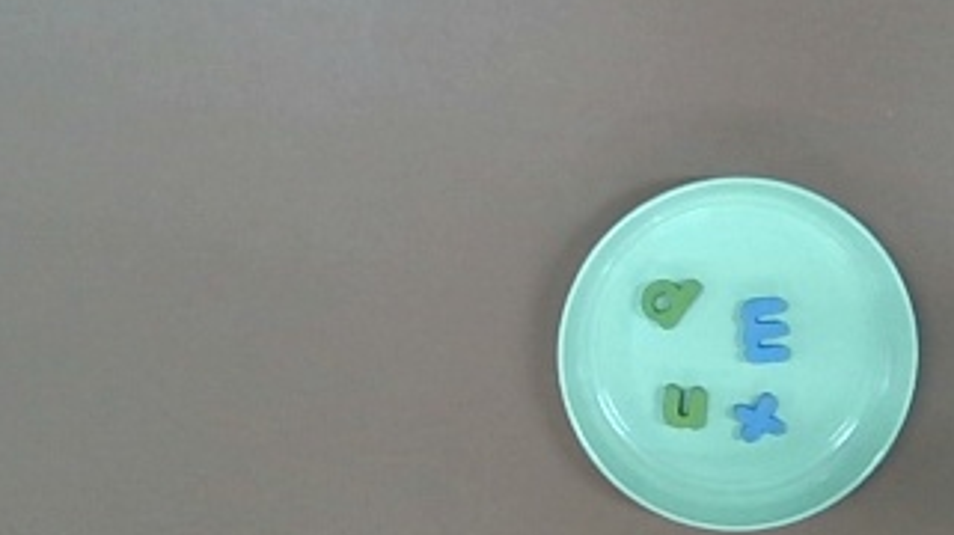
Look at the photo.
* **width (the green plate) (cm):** 20
